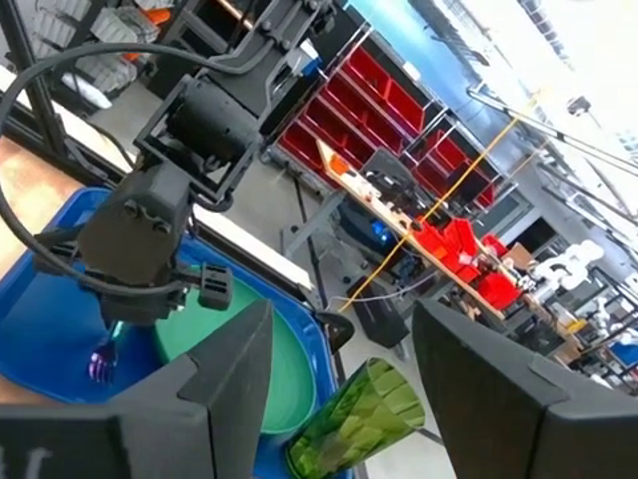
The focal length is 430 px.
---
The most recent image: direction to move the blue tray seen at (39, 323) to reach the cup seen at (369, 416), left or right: right
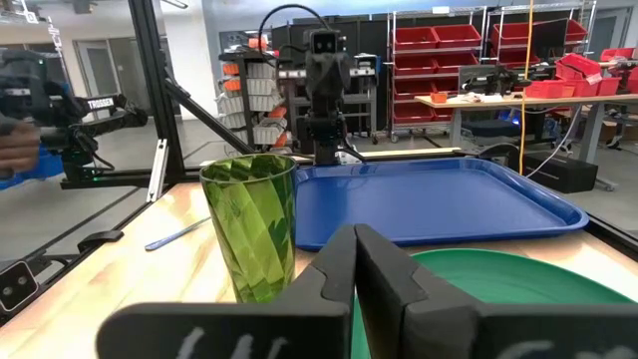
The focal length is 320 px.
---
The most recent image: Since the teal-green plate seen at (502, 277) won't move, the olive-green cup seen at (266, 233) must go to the right in the image to meet it.
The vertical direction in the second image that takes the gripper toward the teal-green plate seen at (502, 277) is down.
